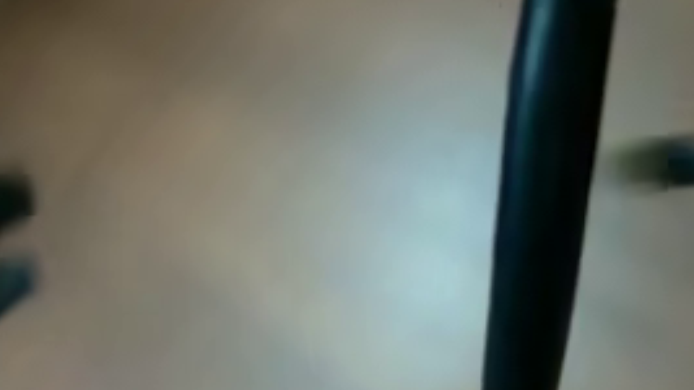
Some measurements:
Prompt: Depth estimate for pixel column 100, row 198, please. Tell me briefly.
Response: 0.736 metres from the camera.

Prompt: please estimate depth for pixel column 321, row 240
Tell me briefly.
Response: Roughly 0.609 metres.

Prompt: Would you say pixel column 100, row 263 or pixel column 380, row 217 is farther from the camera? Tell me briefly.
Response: That's pixel column 100, row 263.

